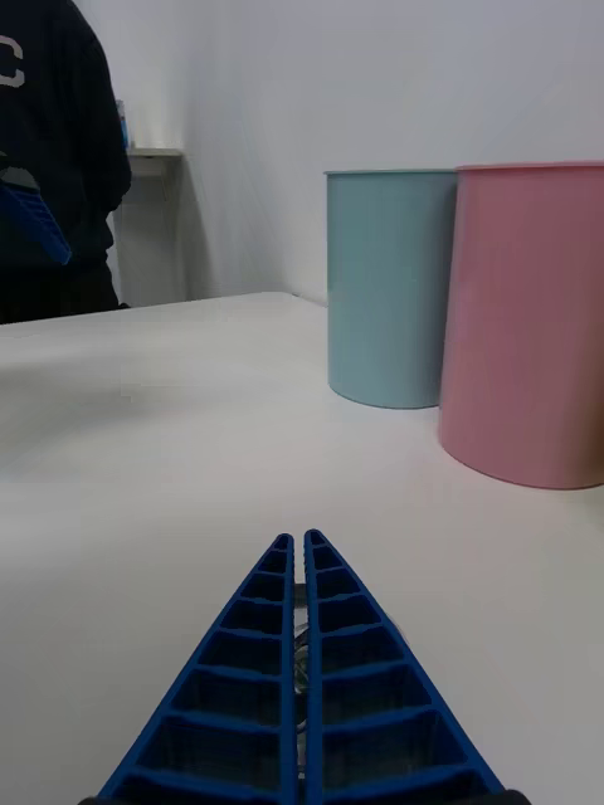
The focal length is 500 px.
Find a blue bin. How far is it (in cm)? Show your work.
Location: (384, 289)
Endpoints: (392, 171), (392, 408)
Apparent size = 408 - 171 = 237 px
True size ≈ 21.6 cm
Distance from the camera = focal length * true size / apparent size = 500 * 21.6 / 237 = 45.6 cm
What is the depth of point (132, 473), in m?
0.397
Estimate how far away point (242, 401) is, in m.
0.523
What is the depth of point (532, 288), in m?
0.319
